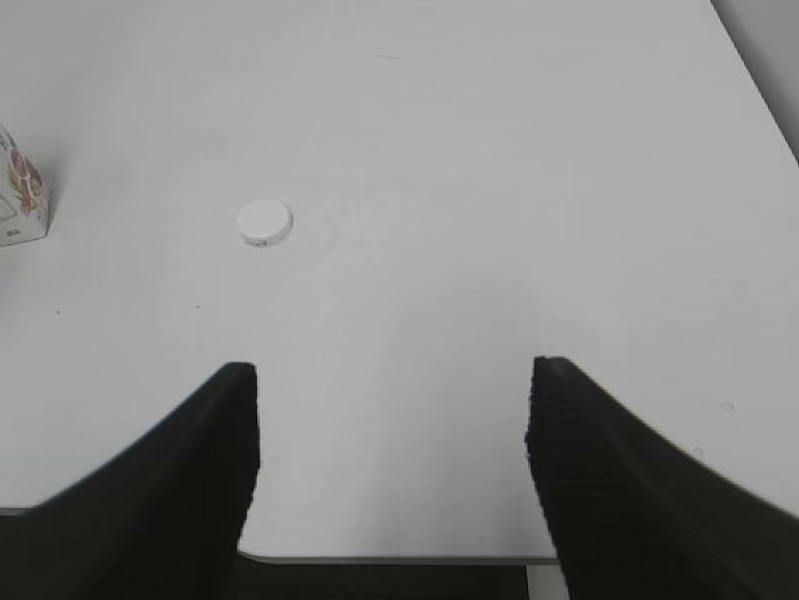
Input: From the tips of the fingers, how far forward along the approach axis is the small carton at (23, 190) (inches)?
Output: approx. 12.2 inches
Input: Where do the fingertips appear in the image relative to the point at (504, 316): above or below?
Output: below
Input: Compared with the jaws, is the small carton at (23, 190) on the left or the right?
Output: left
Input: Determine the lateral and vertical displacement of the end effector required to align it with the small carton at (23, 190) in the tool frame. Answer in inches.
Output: left 9.7 inches, down 1.8 inches
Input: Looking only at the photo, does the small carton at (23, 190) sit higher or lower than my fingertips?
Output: higher
